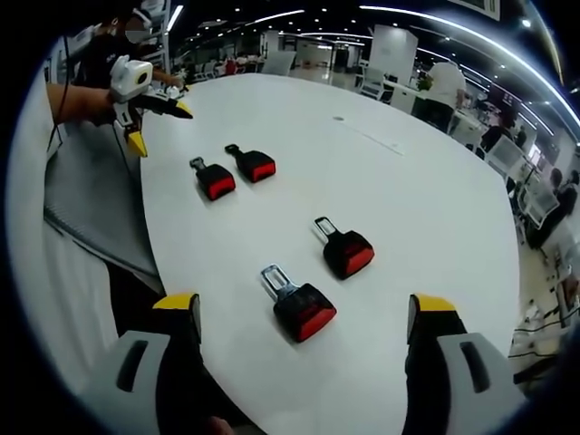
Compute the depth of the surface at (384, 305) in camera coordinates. From the viewpoint of this photo, the surface at (384, 305) is 20.7 cm away.
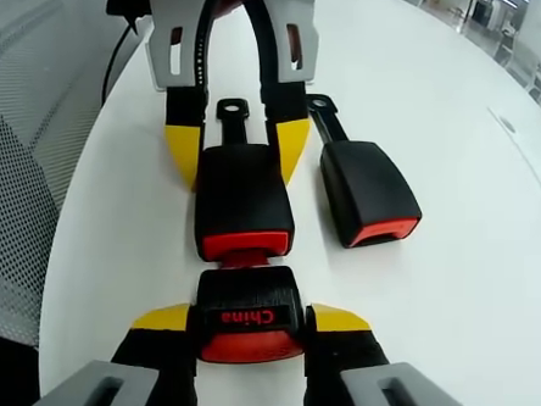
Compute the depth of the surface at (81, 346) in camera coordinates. From the viewpoint of this photo, the surface at (81, 346) is 10.0 cm away.
